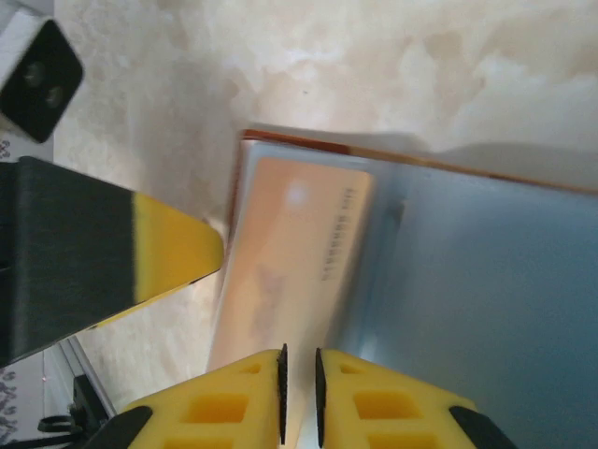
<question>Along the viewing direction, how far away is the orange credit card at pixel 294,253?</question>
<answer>Looks like 114 mm.</answer>
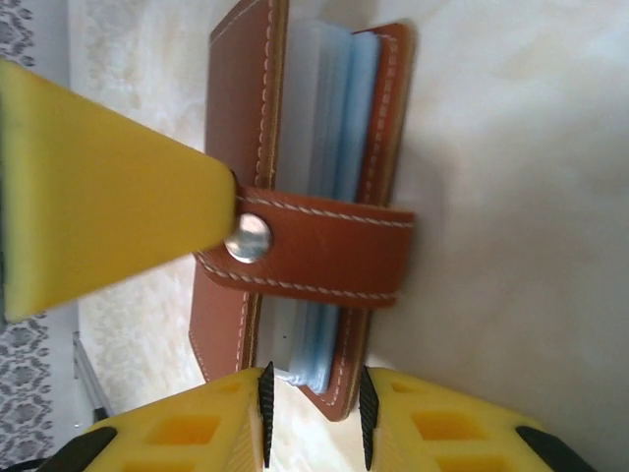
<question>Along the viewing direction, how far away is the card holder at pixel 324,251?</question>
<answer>Looks like 79 mm.</answer>
